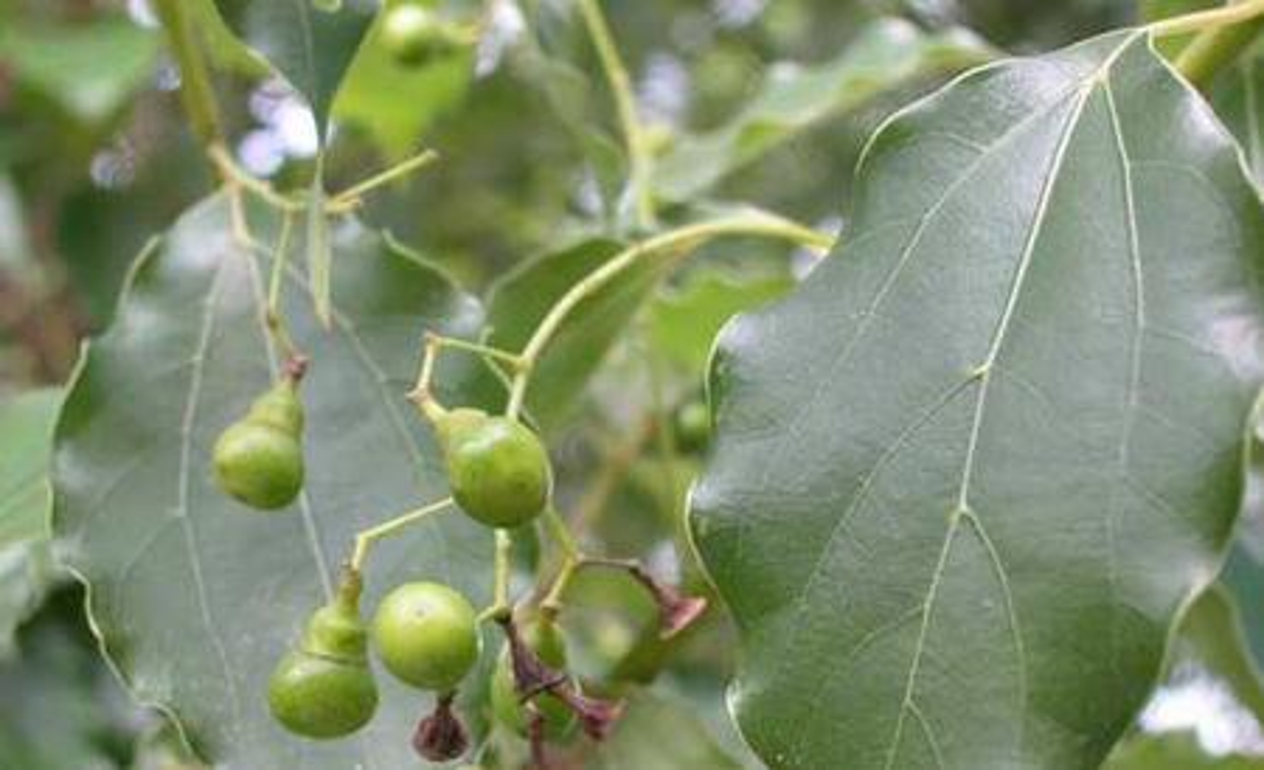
**Checking: how far is the large green leaf at (815, 99) from my camera right now?
a) 47.7 centimeters
b) 32.0 centimeters
c) 71.3 centimeters
d) 106.4 centimeters**
a

**Can the hand, opened 1 centimeter, get around the cluster of green berries at (422, 611)?
a) No
b) Yes**
a

**Can I get the width of the green fruit at (324, 678)? Report lengths in centimeters.**
0.9 centimeters.

**How much distance separates the camera from the cluster of green berries at (422, 611)?
a) 31.8 centimeters
b) 21.7 centimeters
c) 14.8 centimeters**
a

